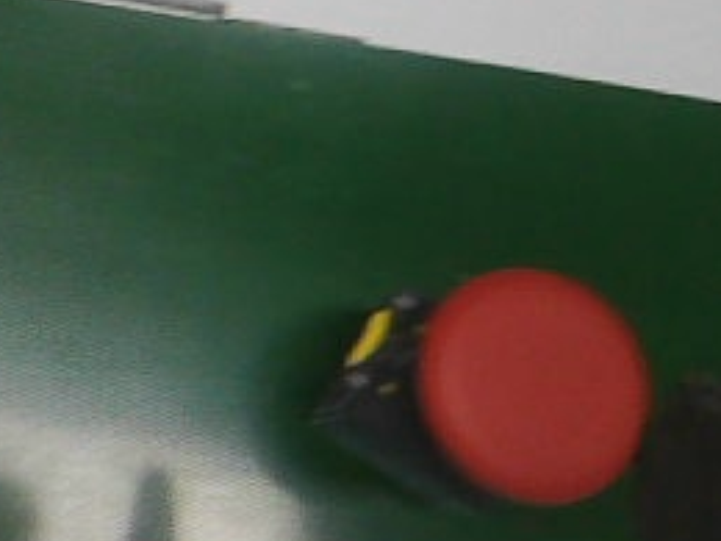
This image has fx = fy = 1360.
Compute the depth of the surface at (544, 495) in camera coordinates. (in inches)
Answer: Around 9.0 inches.
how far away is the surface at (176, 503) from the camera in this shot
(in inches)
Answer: Around 11.1 inches.
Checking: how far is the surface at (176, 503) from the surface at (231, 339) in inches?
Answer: Around 1.4 inches.
